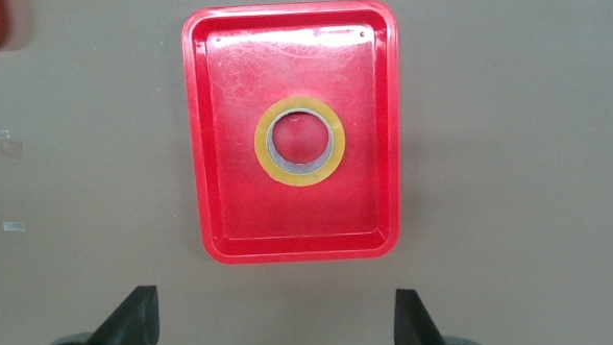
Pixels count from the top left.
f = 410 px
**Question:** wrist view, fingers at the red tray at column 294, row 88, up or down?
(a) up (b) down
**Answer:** (a)

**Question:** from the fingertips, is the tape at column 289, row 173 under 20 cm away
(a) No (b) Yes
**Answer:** (a)

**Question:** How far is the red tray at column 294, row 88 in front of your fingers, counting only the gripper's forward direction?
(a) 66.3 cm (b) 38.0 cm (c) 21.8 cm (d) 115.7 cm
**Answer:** (b)

